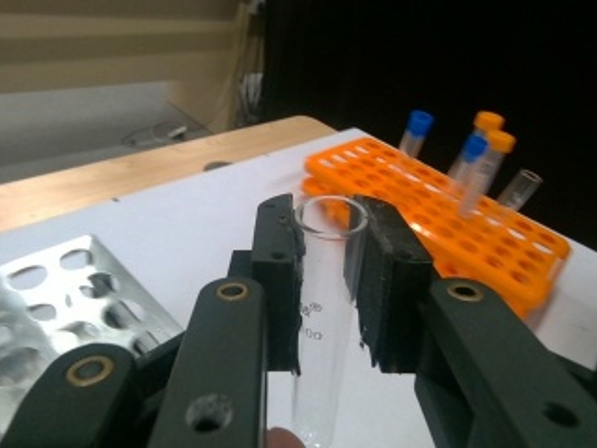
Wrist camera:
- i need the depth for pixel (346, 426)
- 9.7 in
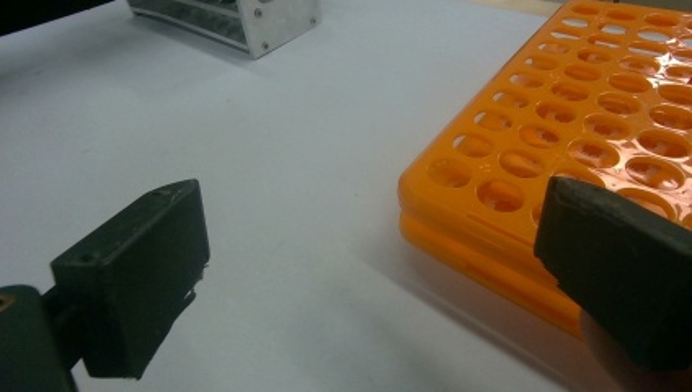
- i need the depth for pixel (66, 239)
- 8.2 in
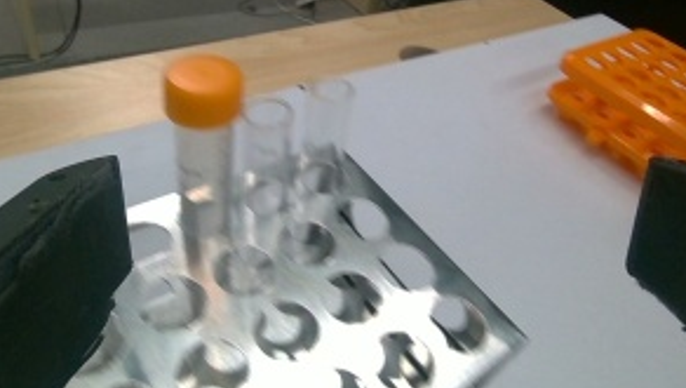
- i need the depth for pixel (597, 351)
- 10.0 in
